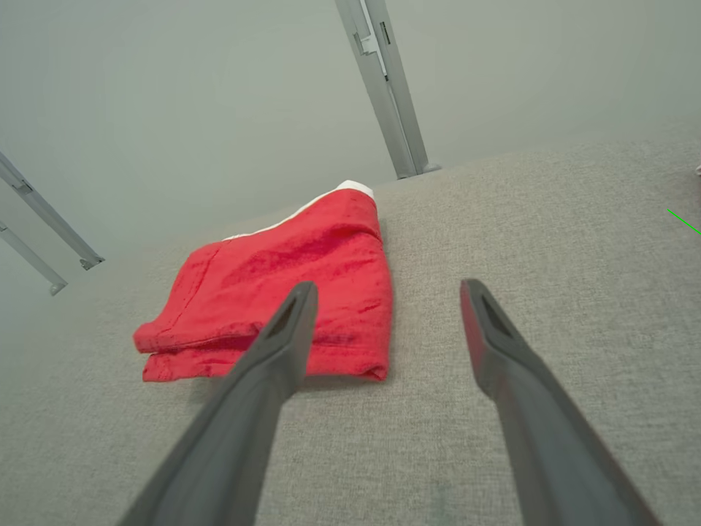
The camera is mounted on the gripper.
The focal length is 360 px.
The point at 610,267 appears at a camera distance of 204 millimeters.
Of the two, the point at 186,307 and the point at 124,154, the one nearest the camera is the point at 186,307.
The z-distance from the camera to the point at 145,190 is 948 millimeters.
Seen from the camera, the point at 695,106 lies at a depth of 530 millimeters.
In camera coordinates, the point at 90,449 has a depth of 270 millimeters.
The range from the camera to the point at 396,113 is 674 millimeters.
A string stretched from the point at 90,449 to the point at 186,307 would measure 131 millimeters.
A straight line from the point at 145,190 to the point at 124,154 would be 97 millimeters long.
